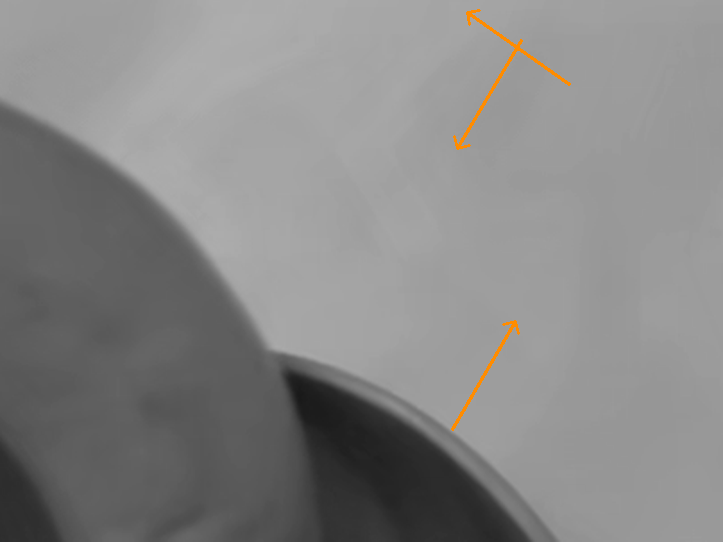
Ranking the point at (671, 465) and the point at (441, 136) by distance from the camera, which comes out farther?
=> The point at (441, 136)
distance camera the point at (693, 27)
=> Approx. 328 mm
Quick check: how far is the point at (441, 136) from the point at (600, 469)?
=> Approx. 117 mm
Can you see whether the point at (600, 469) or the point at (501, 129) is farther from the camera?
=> The point at (501, 129)
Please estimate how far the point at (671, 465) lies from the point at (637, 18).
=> Approx. 144 mm
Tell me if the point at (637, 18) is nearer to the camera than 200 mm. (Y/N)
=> N
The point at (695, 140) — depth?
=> Approx. 308 mm
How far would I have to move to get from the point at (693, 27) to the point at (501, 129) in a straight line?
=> Approx. 65 mm
